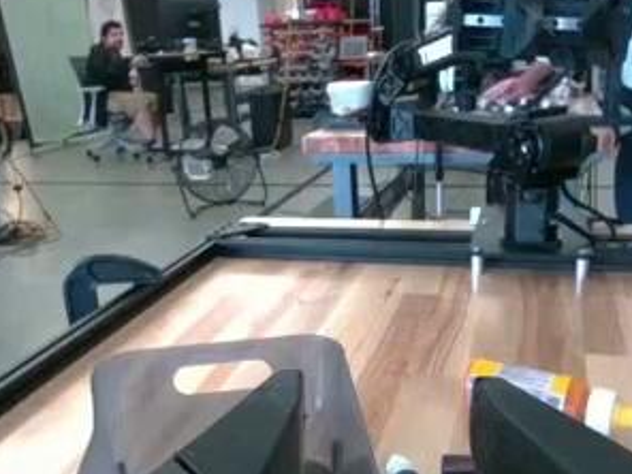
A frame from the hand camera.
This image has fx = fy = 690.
The depth of the spot at pixel (129, 37) is 5.26 m.
The depth of the spot at pixel (445, 248) is 0.77 m.
The depth of the spot at pixel (86, 54) is 5.45 m.
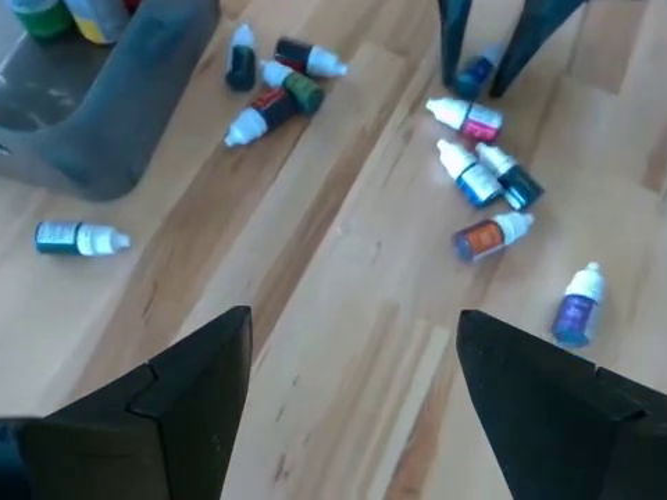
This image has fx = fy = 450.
The depth of the spot at pixel (174, 397) is 0.06 m.
The depth of the spot at pixel (200, 360) is 0.07 m.
The depth of the spot at pixel (621, 429) is 0.06 m.
